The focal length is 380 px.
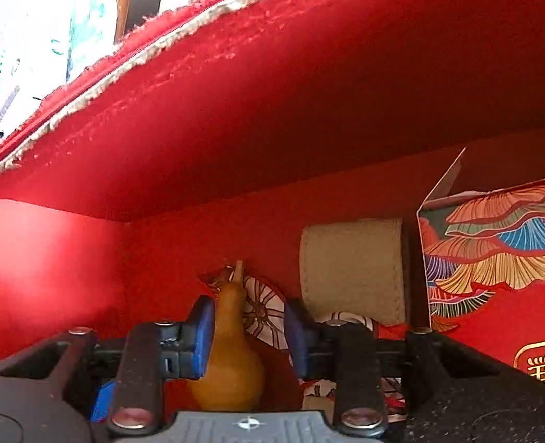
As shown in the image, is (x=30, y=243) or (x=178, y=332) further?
(x=30, y=243)

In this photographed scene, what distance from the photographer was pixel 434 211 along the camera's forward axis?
5.12 inches

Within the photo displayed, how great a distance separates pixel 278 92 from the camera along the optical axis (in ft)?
0.381

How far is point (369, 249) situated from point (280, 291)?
0.067 metres

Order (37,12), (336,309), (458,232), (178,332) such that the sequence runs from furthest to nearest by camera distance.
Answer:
1. (37,12)
2. (336,309)
3. (458,232)
4. (178,332)

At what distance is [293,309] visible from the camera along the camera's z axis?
0.403 feet

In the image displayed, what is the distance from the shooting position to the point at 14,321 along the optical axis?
0.598ft

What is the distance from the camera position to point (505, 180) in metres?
0.152

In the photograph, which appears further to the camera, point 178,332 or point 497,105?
point 497,105

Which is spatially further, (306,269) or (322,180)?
(322,180)

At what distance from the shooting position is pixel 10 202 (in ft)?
0.630

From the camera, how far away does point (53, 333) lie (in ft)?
0.671

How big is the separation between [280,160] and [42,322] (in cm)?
16.8

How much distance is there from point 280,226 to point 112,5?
0.353 meters

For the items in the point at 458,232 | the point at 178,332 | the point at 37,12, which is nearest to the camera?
the point at 178,332

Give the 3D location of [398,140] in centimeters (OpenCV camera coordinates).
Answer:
(5.4, -3.4, 15.8)

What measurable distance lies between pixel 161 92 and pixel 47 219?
0.155 meters

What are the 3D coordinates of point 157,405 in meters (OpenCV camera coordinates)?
(-0.020, 0.032, 0.061)

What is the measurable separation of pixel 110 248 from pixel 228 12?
0.715ft

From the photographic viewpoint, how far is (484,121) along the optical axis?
140mm

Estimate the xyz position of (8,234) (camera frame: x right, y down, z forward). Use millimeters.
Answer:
(-152, 8, 188)

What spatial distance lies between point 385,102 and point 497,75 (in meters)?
0.041

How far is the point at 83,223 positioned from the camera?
0.787 ft
